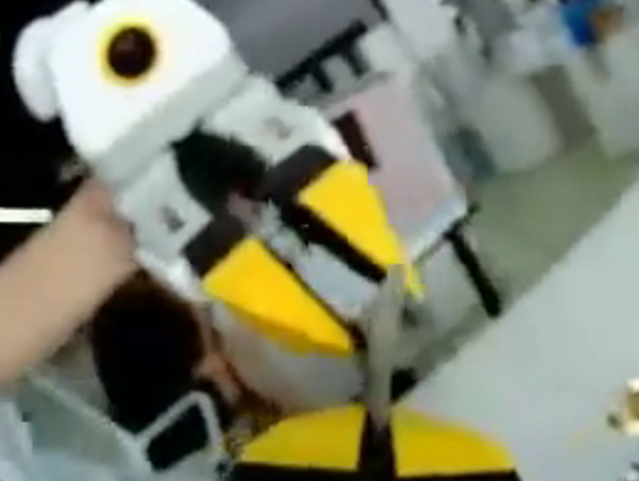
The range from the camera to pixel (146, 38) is 0.180m.
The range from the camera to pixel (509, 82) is 3.345m.
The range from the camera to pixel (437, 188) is 0.783m.
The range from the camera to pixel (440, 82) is 3.968m.
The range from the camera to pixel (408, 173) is 0.826m.
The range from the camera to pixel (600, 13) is 2.484m.
